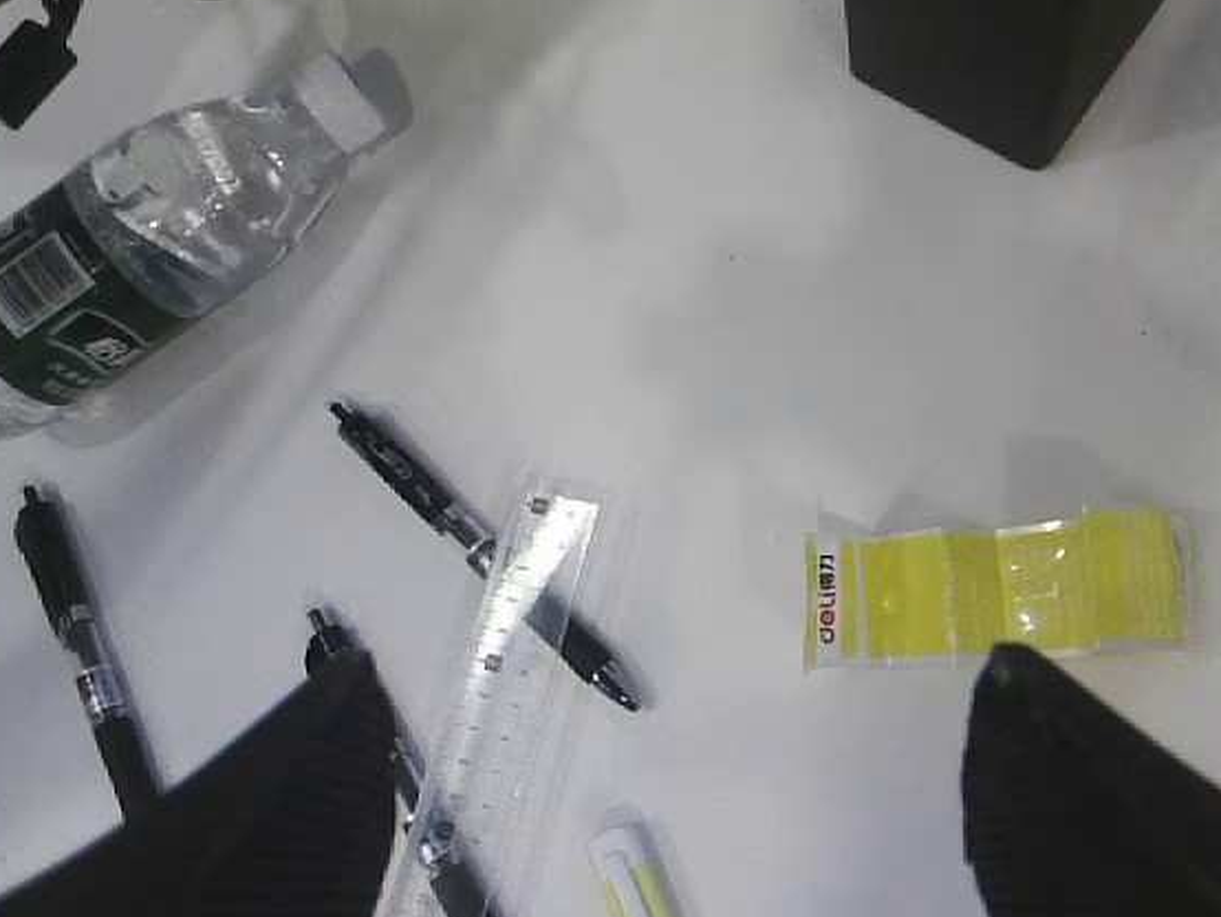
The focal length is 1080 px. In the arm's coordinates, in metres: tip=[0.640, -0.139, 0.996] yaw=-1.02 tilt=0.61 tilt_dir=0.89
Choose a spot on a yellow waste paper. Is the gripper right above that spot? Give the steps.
Yellow waste paper: pixel (995, 591)
Spot straight below the gripper: (812, 636)
Error right in the picture ≈ 0.051 m
Error up in the picture ≈ 0.012 m
Picture right, in the arm's axes = (cos(yaw), sin(yaw)) = (cos(-1.02), sin(-1.02)) = (0.523, -0.852)
Picture up, in the arm's axes = (-sin(yaw), cos(yaw)) = (0.852, 0.523)
Move = error right × picture right + error up × picture up = 0.051 × (0.523, -0.852) + 0.012 × (0.852, 0.523) = (0.037, -0.037) m
Target = tip + move = (0.640, -0.139) + (0.037, -0.037) = (0.677, -0.176) m
Length of the move = √(0.037² + (-0.037)²) = 0.052 m
Lined up (within 0.02 m)? 0.052 ≥ 0.02, so no
